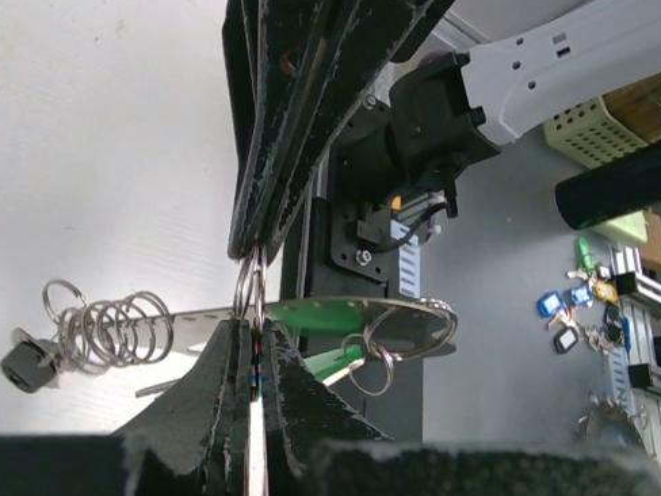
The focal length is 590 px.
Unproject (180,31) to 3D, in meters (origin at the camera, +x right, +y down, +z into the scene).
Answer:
(-0.125, -0.180, 0.483)

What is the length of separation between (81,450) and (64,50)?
445mm

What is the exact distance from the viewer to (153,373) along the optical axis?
1.242ft

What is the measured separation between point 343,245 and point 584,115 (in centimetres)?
43.6

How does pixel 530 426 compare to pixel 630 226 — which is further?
pixel 630 226

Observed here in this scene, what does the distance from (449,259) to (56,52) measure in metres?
0.413

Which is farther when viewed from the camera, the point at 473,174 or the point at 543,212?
the point at 543,212

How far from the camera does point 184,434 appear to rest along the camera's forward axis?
7.5 cm

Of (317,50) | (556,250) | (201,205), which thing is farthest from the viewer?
(556,250)

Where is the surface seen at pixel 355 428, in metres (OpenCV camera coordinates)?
(0.003, 0.025, 0.081)

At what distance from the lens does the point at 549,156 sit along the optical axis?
82.9 cm

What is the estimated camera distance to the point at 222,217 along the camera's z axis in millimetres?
453

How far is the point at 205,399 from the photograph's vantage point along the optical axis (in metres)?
0.090

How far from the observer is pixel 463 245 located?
25.48 inches

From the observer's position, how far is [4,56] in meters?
0.378

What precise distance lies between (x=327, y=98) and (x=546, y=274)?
2.114 ft

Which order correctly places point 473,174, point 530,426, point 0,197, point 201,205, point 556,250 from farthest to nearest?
point 556,250
point 473,174
point 530,426
point 201,205
point 0,197

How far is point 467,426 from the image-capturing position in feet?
1.845

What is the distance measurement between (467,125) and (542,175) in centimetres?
38.7

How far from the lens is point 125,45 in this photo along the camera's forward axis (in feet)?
1.458

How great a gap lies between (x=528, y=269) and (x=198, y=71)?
1.454ft

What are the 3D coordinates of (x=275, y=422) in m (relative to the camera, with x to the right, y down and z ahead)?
(-0.008, 0.024, 0.082)

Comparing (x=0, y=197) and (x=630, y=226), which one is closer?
(x=0, y=197)
